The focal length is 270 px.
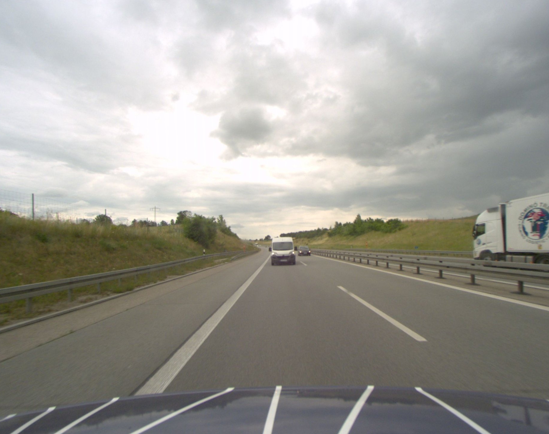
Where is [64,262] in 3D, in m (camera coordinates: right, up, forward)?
(-8.10, -1.78, 10.47)

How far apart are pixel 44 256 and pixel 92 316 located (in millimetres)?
4834

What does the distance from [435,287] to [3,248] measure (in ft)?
49.2

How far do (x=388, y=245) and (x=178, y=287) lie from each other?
56510mm

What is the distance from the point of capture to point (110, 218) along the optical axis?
53.3 ft

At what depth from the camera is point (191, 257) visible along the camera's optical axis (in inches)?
990

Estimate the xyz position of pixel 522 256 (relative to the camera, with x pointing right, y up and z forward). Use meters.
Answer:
(13.36, -2.16, 14.23)

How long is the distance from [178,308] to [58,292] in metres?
3.14

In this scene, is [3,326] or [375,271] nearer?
[3,326]

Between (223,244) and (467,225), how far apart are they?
4299 centimetres

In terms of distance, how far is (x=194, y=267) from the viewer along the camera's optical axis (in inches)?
805

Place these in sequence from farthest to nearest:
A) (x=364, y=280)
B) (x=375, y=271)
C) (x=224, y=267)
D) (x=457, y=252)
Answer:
(x=457, y=252) > (x=224, y=267) > (x=375, y=271) > (x=364, y=280)

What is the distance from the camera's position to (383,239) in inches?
2819

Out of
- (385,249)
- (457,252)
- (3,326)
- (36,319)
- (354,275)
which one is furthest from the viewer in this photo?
(385,249)

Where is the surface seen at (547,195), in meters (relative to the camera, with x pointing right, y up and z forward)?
(13.15, 0.99, 13.10)

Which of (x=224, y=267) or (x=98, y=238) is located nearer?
(x=98, y=238)

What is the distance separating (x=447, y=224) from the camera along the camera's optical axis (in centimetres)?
5311

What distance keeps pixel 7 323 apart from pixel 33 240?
607 cm

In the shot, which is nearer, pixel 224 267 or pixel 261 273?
pixel 261 273

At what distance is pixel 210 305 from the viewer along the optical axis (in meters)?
7.78

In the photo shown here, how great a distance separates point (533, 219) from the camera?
547 inches

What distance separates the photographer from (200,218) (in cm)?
3965

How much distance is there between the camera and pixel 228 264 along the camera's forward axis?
26.8 meters
